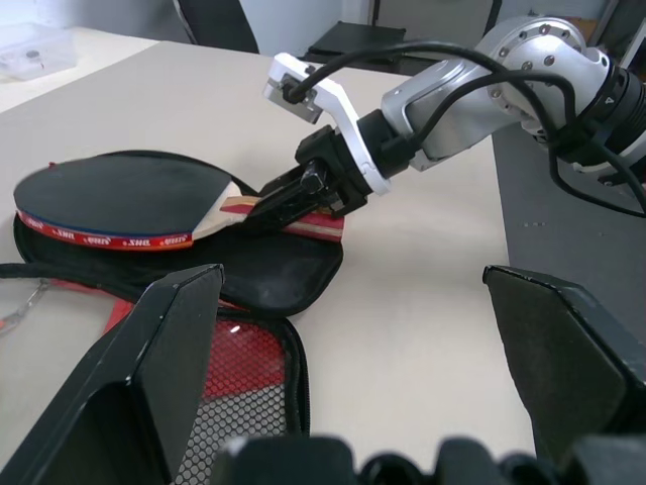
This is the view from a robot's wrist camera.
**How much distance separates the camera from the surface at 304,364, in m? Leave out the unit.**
0.228

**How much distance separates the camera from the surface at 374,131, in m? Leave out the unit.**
0.261

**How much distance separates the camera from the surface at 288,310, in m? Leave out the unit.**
0.257

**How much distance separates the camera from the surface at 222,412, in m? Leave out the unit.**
0.206

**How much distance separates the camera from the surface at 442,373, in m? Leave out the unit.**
0.243

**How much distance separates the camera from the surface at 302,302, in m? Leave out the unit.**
0.264

